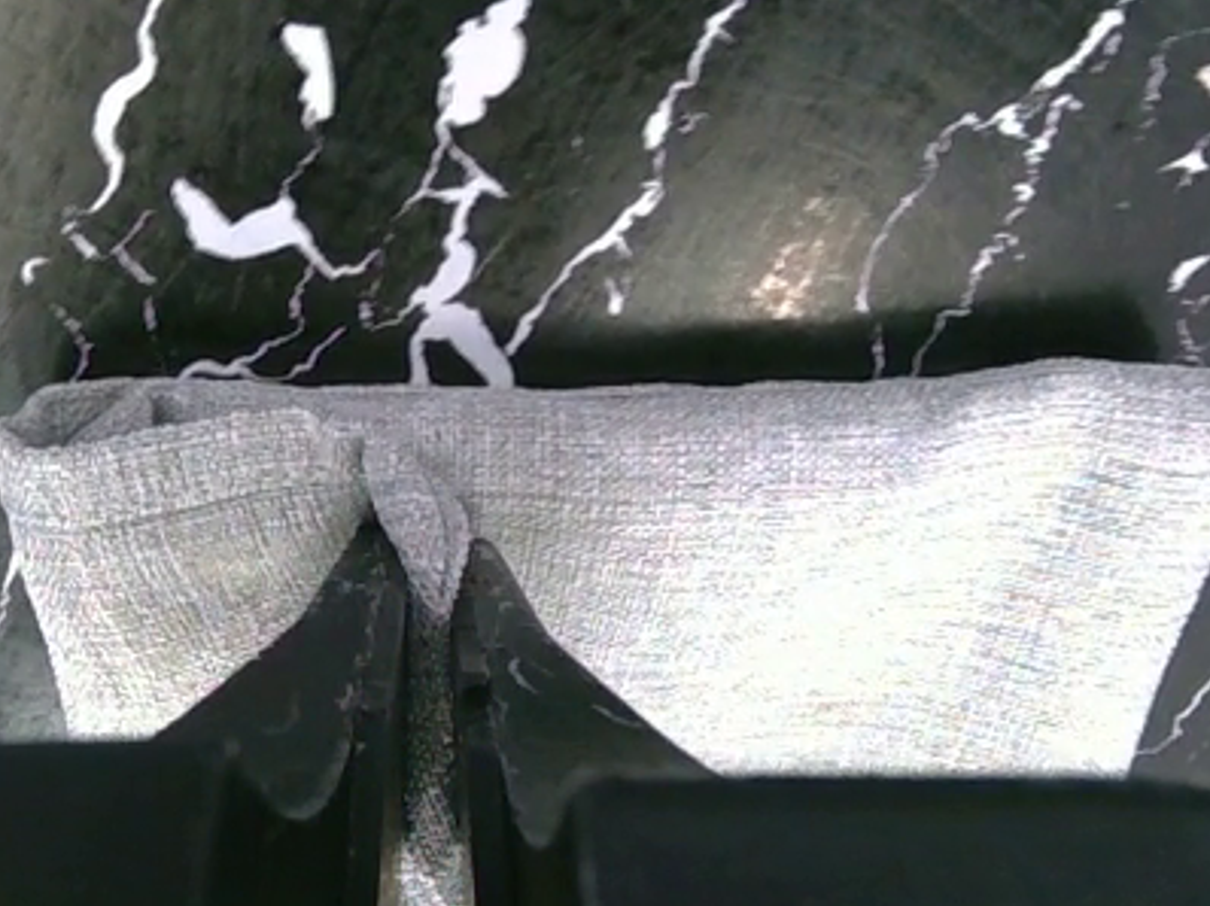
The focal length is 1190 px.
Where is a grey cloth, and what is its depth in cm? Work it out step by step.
Position in the image: (898, 573)
Endpoints: (22, 568), (1205, 568)
Apparent span = 1205 − 22 = 1183 px
Real span ≈ 16.3 cm
Distance = focal length × real span / apparent span = 1190 × 16.3 / 1183 = 16.4 cm
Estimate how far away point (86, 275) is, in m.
0.143
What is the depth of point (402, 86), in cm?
13.8
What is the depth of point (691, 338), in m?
0.158
